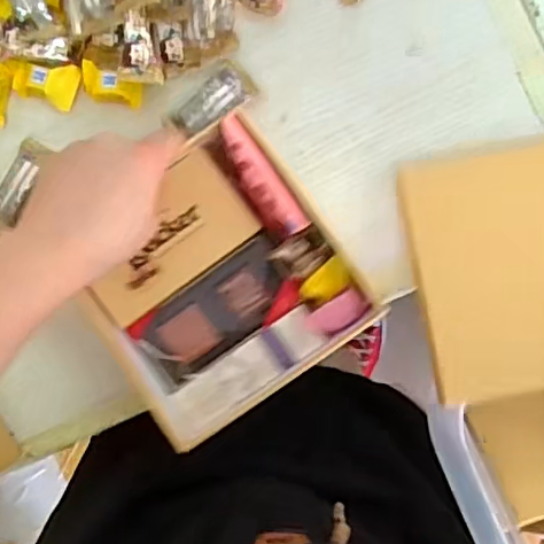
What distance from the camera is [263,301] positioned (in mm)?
469

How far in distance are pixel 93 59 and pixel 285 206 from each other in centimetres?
21.0

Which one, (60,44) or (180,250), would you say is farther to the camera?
(60,44)

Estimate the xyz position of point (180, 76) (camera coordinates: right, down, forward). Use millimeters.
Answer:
(-71, -152, 510)

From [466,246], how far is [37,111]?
0.344 meters

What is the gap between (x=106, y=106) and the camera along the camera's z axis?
20.19 inches

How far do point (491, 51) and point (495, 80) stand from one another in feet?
0.074

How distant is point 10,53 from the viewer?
1.638 feet

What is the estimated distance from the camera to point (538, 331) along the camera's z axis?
1.435 ft

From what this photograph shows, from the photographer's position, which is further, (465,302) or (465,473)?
(465,473)

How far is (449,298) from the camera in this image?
0.451 meters

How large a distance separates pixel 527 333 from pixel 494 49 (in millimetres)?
214

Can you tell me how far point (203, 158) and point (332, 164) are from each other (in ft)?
0.351

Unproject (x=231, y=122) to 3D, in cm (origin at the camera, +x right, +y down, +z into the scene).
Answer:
(-2.6, -9.6, 42.3)

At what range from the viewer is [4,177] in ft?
1.732

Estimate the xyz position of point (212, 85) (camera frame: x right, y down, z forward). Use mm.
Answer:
(-45, -142, 500)

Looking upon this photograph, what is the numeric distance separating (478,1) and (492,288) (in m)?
0.217

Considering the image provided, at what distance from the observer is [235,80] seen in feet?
1.647

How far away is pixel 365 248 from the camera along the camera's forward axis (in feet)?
1.666

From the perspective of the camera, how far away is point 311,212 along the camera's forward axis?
0.426 m

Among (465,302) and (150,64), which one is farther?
(150,64)
